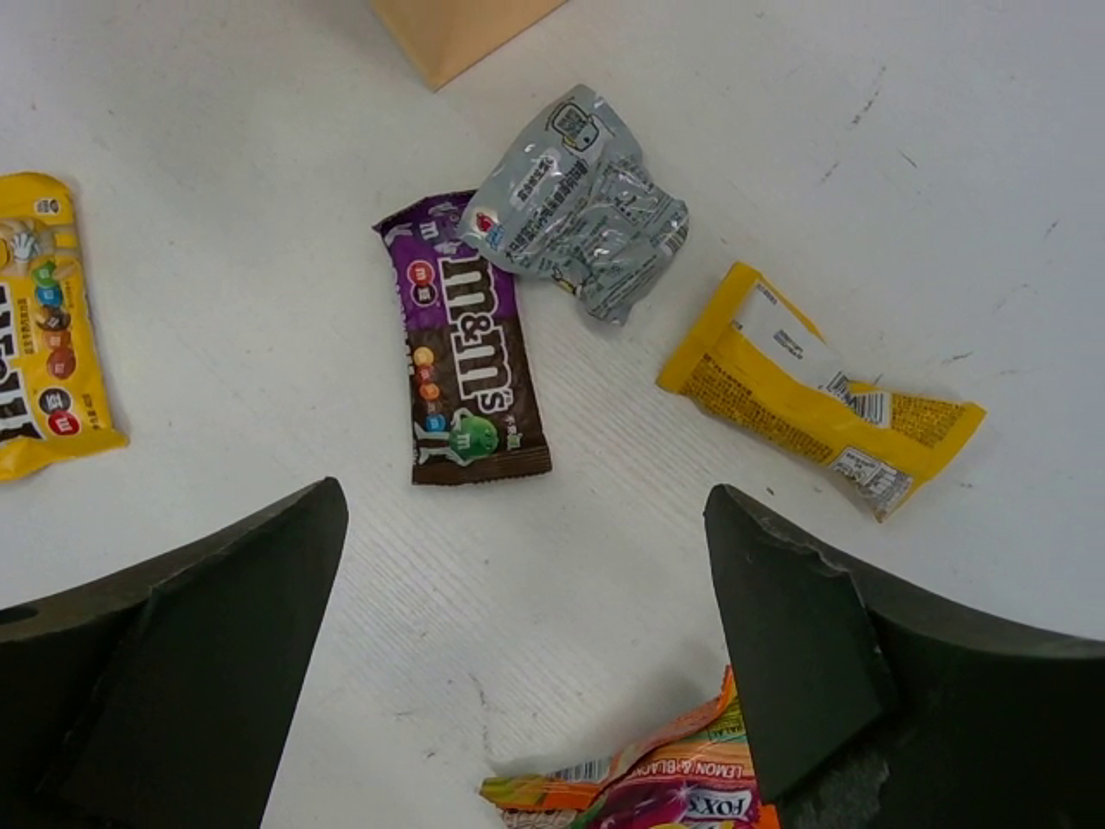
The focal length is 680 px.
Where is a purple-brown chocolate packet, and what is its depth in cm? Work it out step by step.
Position in the image: (473, 398)
Opposite edges: (440, 195), (483, 480)
Size in the image = √((483 − 440)² + (480 − 195)²) = 288 px
Real size ≈ 12.8 cm
Depth = focal length × real size / size in the image = 680 × 12.8 / 288 = 30.2 cm
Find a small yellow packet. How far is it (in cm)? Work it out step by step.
Position in the image: (757, 367)
Opposite edges: (698, 322), (941, 471)
Size in the image = √((941 − 698)² + (471 − 322)²) = 285 px
Real size ≈ 12.3 cm
Depth = focal length × real size / size in the image = 680 × 12.3 / 285 = 29.3 cm
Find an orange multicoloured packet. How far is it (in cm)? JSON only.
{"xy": [688, 776], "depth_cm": 25.5}
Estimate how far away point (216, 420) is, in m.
0.314
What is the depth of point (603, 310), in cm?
30.0
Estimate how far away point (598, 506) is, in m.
0.311
